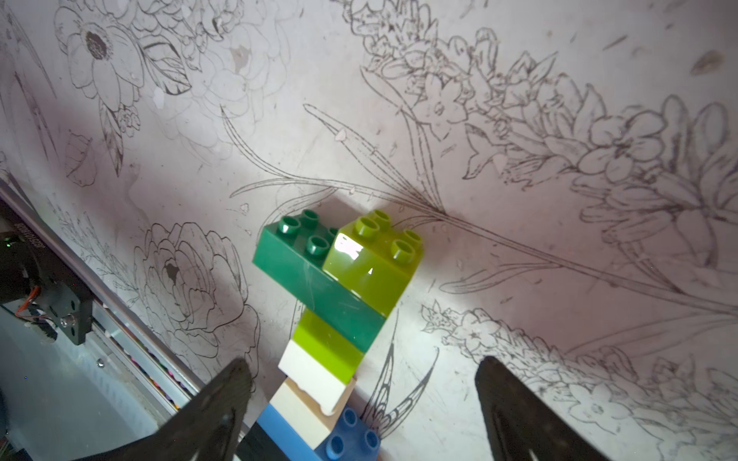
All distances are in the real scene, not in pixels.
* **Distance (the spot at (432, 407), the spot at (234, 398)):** 10.0cm
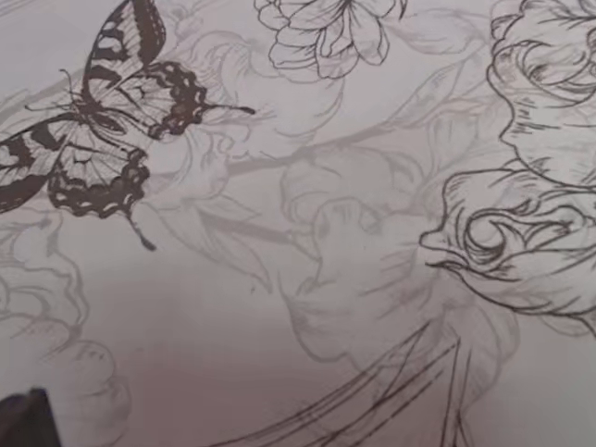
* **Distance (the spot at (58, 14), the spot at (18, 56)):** 1.9cm
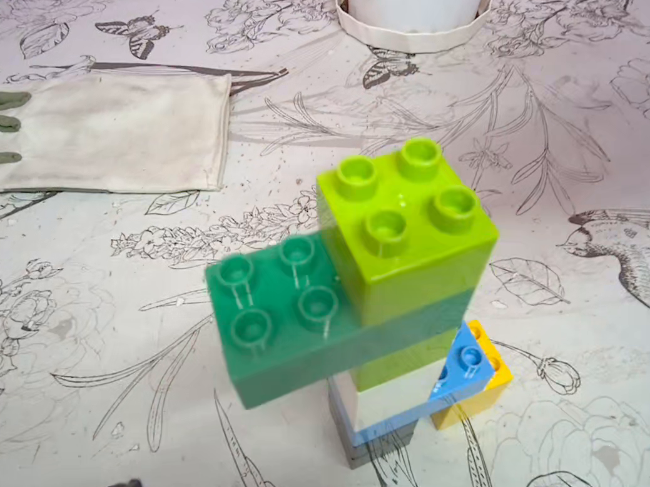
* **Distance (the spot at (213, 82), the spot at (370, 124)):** 14.1cm
